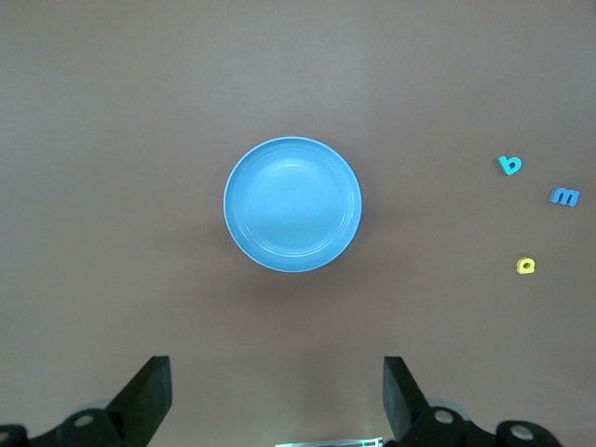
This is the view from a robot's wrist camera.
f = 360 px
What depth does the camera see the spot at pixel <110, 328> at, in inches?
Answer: 23.1 in.
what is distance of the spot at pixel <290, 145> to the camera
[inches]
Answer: 20.0 in.
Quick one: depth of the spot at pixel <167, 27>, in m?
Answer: 0.483 m.
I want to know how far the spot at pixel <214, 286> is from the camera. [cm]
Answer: 57.0 cm.
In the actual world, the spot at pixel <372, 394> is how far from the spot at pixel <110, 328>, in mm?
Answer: 452 mm.
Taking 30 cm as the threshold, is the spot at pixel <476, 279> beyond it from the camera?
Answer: Yes.
